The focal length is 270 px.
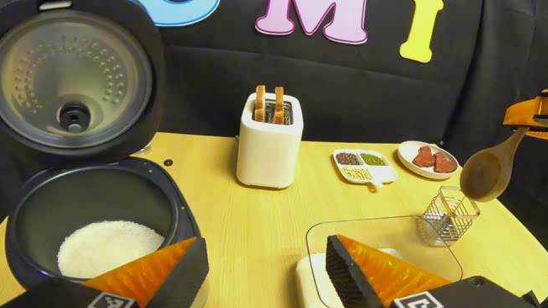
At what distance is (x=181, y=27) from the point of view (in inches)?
24.99

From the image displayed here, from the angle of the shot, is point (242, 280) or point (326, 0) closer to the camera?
point (242, 280)

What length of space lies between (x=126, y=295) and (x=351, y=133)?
2.890 feet

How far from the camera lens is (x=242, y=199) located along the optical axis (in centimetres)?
54.5

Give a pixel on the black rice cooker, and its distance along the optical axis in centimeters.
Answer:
(100, 215), 33.1 centimeters

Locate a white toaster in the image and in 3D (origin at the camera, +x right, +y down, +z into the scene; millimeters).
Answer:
[269, 140], at (-8, -29, 510)

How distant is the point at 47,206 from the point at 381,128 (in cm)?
95.3

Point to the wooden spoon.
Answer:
(486, 170)

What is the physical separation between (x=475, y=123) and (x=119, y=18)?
3.931ft

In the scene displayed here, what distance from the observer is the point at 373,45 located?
2.442ft

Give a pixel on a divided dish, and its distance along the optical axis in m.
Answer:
(364, 165), 0.684 m

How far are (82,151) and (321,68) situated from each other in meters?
0.684

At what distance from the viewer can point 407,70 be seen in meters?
0.804

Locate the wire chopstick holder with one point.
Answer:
[448,215]

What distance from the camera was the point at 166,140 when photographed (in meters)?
0.728

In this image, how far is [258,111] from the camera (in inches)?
21.21

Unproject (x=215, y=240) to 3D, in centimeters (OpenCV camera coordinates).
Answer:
(-9.8, 17.0, 43.5)

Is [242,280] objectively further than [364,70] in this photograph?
No

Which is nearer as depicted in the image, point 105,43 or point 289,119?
point 105,43

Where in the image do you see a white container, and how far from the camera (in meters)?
(313,295), 0.315 meters

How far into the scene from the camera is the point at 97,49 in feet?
0.704

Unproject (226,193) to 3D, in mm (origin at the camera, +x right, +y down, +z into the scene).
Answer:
(-98, 97, 555)

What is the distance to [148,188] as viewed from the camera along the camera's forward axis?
0.317m
